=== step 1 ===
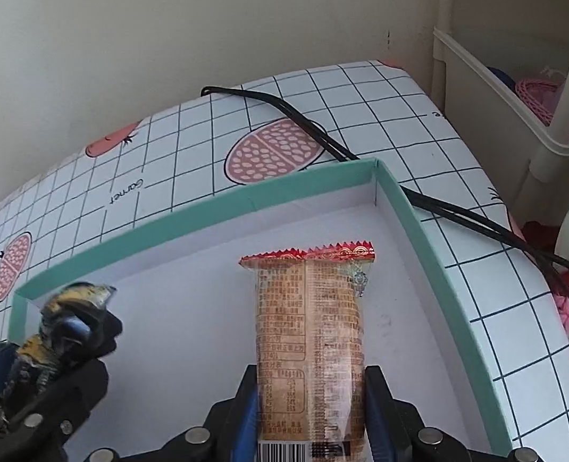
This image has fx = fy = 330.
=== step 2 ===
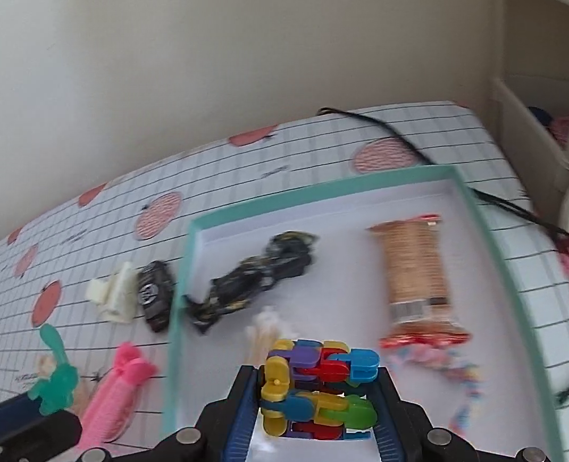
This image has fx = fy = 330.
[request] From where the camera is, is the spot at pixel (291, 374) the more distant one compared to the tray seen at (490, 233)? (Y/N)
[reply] N
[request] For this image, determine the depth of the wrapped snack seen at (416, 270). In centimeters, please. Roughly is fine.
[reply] 19 cm
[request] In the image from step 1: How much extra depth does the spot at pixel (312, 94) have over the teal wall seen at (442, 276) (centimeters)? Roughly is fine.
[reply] 12 cm
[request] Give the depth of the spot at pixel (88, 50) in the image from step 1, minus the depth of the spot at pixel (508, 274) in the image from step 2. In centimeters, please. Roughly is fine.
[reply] 8 cm
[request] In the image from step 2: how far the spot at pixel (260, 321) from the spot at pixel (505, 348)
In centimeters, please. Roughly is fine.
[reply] 16 cm
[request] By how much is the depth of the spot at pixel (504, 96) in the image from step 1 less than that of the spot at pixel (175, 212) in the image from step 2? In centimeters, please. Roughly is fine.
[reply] 14 cm
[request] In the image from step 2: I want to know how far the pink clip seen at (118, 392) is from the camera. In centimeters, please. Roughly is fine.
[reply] 21 cm
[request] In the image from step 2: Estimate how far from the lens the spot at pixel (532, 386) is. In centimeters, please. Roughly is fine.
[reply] 13 cm
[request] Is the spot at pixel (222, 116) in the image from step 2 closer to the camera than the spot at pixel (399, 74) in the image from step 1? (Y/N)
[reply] N
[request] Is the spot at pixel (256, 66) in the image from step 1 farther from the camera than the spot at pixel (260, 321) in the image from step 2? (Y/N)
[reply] Y
